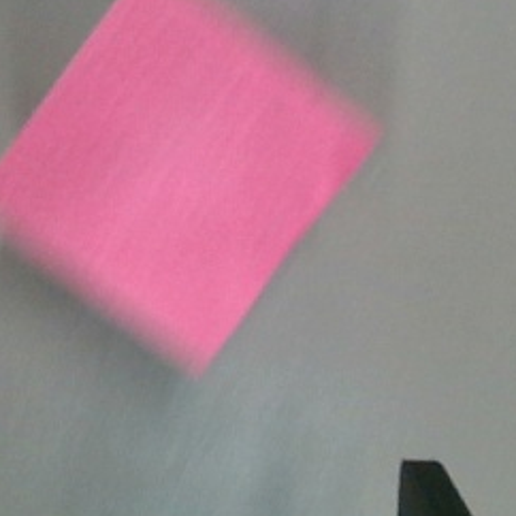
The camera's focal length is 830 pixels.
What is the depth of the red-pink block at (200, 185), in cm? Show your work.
True size: about 5.9 cm
Opposite edges: (58, 77), (289, 253)
Size in pixels = sqrt((289 - 58)^2 + (253 - 77)^2) = 290 px
Depth = focal length * true size / size in pixels = 830 * 5.9 / 290 = 16.9 cm
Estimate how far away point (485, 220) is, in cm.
23.4
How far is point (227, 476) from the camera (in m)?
0.237
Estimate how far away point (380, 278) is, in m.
0.234
